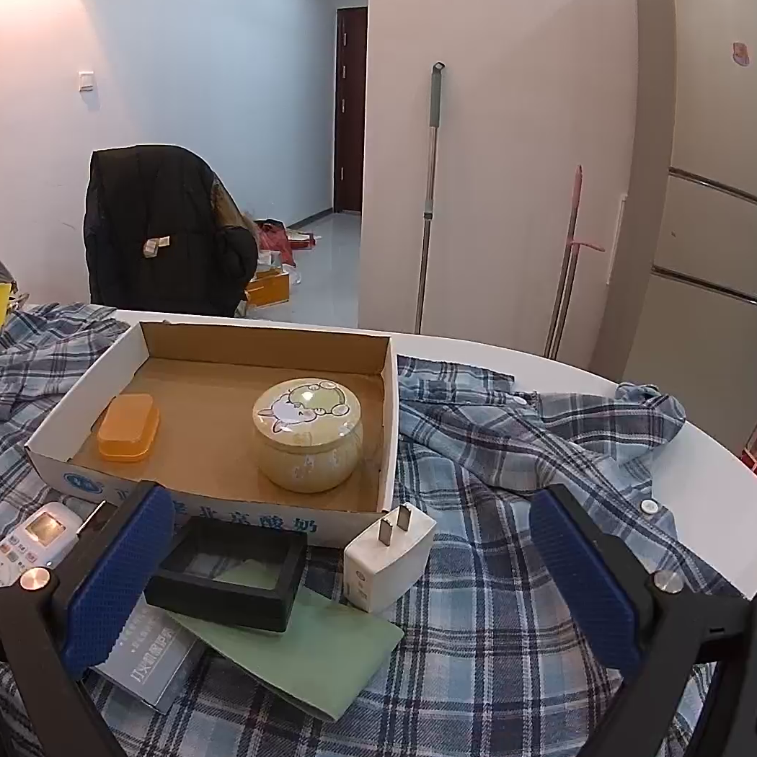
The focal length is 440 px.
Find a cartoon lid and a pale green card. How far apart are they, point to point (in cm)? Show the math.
Cartoon lid: pixel (299, 413), depth ≈ 27.1 cm
Pale green card: pixel (331, 647), depth ≈ 17.0 cm
Gap across the image ≈ 10.0 cm
Depth gap = 27.1 − 17.0 = 10.1 cm
Distance = √(gap across the image² + depth gap²) = √(10.0² + 10.1²) = 14.2 cm
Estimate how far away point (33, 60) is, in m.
1.158
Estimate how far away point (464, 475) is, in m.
0.281
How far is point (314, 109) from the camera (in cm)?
353.8
